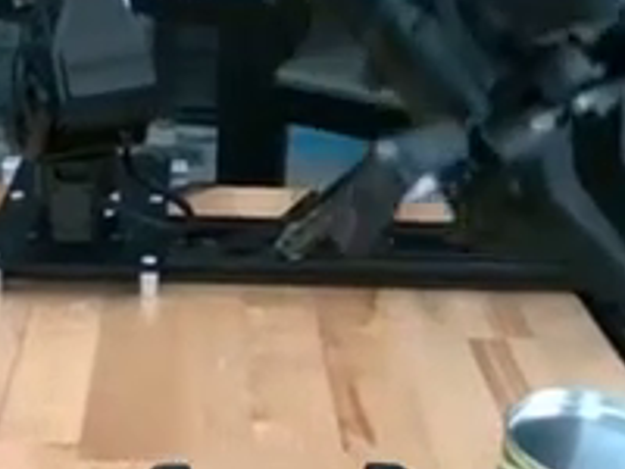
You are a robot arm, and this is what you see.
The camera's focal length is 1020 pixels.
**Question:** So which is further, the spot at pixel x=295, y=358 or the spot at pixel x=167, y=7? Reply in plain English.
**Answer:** Of the spot at pixel x=295, y=358 and the spot at pixel x=167, y=7, the more remote from the camera is the spot at pixel x=167, y=7.

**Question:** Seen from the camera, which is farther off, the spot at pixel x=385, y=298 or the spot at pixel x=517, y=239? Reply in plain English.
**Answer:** Given the spot at pixel x=385, y=298 and the spot at pixel x=517, y=239, the farther one from the lens is the spot at pixel x=385, y=298.

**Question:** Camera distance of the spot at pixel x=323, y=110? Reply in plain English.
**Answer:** Relative to the camera, the spot at pixel x=323, y=110 sits at a depth of 0.977 meters.

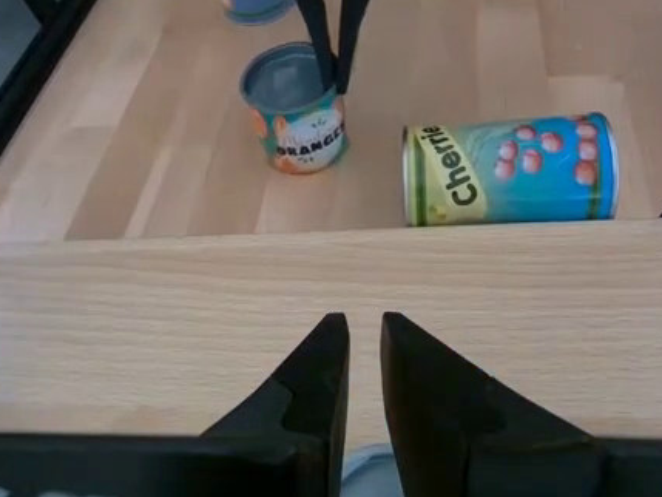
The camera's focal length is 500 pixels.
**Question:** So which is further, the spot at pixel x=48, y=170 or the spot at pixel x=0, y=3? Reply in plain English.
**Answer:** Of the spot at pixel x=48, y=170 and the spot at pixel x=0, y=3, the more remote from the camera is the spot at pixel x=0, y=3.

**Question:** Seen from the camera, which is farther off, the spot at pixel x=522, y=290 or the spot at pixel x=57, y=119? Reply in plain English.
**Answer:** Given the spot at pixel x=522, y=290 and the spot at pixel x=57, y=119, the farther one from the lens is the spot at pixel x=57, y=119.

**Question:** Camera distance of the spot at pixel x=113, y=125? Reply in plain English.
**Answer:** Relative to the camera, the spot at pixel x=113, y=125 sits at a depth of 0.402 meters.

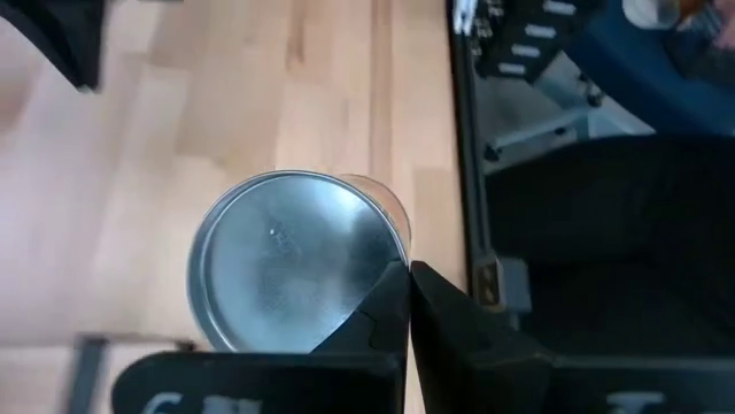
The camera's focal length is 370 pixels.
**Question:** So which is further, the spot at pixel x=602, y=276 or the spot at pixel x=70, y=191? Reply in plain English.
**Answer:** Of the spot at pixel x=602, y=276 and the spot at pixel x=70, y=191, the more remote from the camera is the spot at pixel x=602, y=276.

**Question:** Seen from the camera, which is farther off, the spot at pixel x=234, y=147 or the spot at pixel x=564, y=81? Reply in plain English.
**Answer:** Given the spot at pixel x=234, y=147 and the spot at pixel x=564, y=81, the farther one from the lens is the spot at pixel x=564, y=81.

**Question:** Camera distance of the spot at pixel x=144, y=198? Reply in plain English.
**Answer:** Relative to the camera, the spot at pixel x=144, y=198 sits at a depth of 0.336 meters.

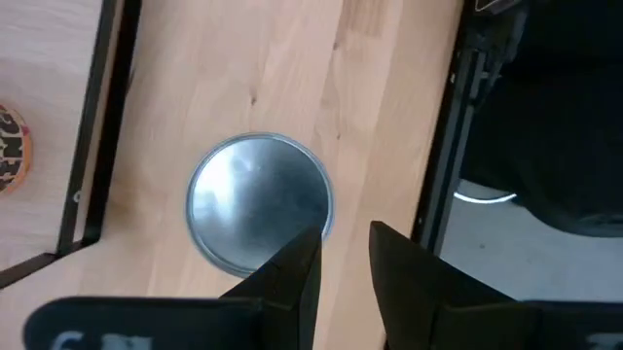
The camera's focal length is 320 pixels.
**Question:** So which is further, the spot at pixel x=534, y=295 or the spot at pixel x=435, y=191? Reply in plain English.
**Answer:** Of the spot at pixel x=534, y=295 and the spot at pixel x=435, y=191, the more remote from the camera is the spot at pixel x=534, y=295.

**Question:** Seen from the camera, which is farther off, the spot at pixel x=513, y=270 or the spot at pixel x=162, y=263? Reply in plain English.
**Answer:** Given the spot at pixel x=513, y=270 and the spot at pixel x=162, y=263, the farther one from the lens is the spot at pixel x=513, y=270.

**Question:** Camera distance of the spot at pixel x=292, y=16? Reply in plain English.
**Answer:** Relative to the camera, the spot at pixel x=292, y=16 sits at a depth of 0.237 meters.

